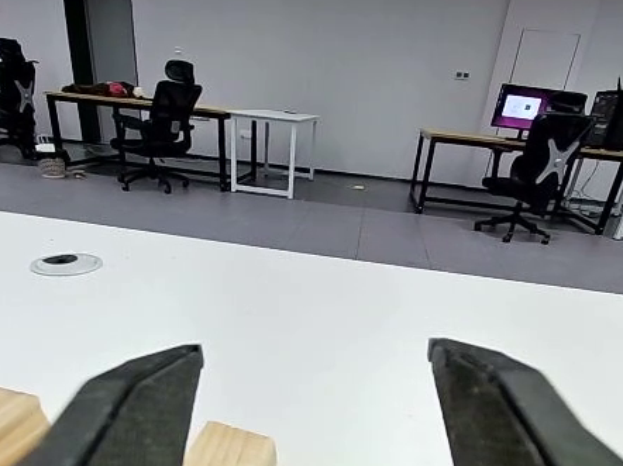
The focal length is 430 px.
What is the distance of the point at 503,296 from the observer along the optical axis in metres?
0.430

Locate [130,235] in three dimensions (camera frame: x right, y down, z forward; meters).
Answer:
(-0.209, 0.005, 0.510)

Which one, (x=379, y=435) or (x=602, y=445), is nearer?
(x=602, y=445)

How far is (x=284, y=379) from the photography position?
269 mm

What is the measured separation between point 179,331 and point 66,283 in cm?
13.2

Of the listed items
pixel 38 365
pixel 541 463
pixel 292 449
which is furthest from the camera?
pixel 38 365

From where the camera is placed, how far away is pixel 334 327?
1.115 ft

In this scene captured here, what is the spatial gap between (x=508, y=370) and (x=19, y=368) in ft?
0.979

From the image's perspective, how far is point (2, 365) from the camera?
26.7cm

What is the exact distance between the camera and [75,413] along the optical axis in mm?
61

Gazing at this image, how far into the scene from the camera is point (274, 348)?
12.03 inches

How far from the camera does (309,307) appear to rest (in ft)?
1.222

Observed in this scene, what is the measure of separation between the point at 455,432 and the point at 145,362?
0.061 meters

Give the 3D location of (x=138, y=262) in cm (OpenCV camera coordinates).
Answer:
(-17.3, 3.1, 43.7)

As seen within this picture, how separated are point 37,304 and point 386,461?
296 mm

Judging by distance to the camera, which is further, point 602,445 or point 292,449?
point 292,449

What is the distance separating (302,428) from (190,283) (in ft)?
0.701

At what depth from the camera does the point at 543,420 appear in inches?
2.23

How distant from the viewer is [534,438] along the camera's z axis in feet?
0.178

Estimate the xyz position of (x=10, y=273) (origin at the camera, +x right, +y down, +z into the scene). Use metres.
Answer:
(-0.267, 0.038, 0.390)

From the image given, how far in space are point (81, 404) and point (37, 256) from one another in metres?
0.433

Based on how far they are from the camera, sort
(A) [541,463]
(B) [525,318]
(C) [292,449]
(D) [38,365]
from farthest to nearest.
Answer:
(B) [525,318] → (D) [38,365] → (C) [292,449] → (A) [541,463]
